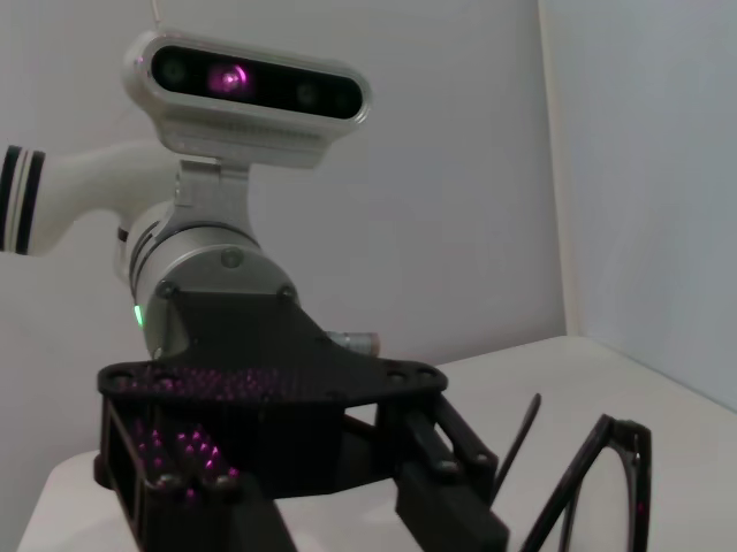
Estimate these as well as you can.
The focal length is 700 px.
Point x=508, y=90 appears at a camera distance of 735 mm.
Point x=344, y=36 sits 673 mm from the camera.
The camera is separated from point x=29, y=499 by 712 mm.
The picture puts point x=529, y=102 at a depth of 744 mm.
The z-distance from the camera to point x=605, y=119 is 676 mm.
The vector from point x=529, y=102 to point x=29, y=499 has a length of 658 mm.
In camera coordinates, point x=660, y=388 has a depth of 656 mm.
